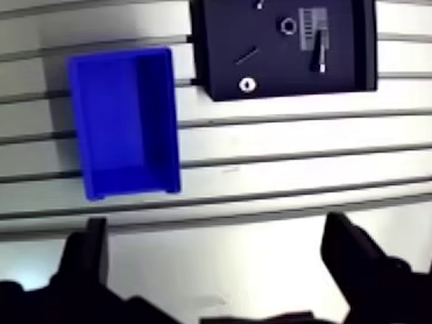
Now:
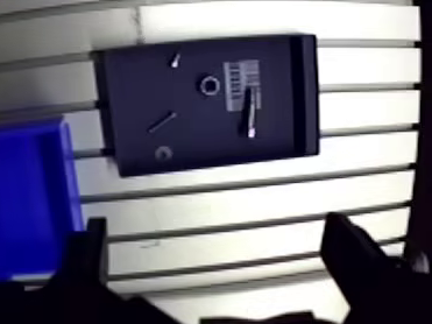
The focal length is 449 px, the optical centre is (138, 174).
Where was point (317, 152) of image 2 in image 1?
[375, 89]
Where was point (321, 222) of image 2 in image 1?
[376, 154]
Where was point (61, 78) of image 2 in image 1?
[158, 14]
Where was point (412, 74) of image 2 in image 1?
out of view
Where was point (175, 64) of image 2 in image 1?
[259, 6]
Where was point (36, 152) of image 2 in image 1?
[133, 79]
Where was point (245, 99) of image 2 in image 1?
[315, 40]
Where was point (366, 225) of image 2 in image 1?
[412, 161]
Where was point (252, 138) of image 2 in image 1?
[322, 73]
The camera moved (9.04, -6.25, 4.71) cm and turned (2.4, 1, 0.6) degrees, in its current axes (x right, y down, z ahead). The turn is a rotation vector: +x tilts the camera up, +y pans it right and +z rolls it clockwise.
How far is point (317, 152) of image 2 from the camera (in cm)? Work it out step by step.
In image 1: (375, 89)
Lens distortion: too large to triangulate
Estimated depth ≈ 44.0 cm
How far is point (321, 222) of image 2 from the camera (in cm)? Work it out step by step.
In image 1: (376, 154)
Lens distortion: too large to triangulate
Estimated depth ≈ 49.6 cm
